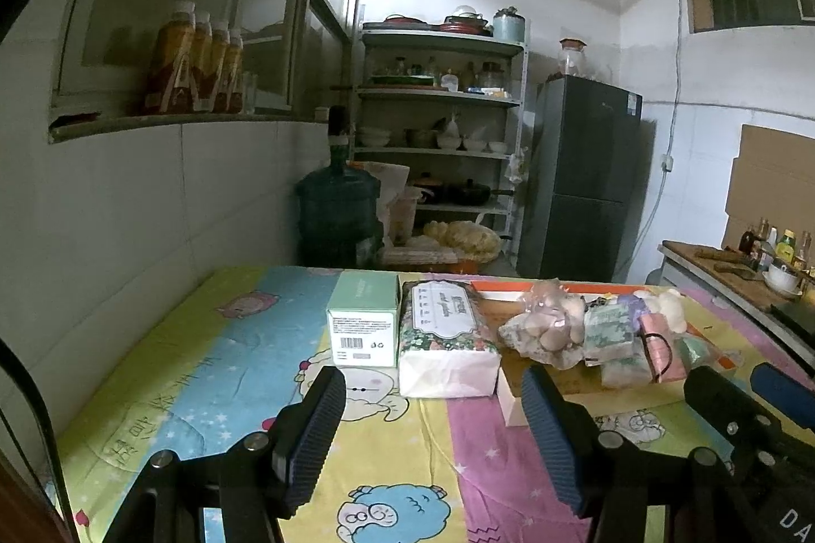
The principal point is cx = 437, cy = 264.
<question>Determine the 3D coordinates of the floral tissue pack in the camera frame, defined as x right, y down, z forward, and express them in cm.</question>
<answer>0.8, 4.6, 29.2</answer>
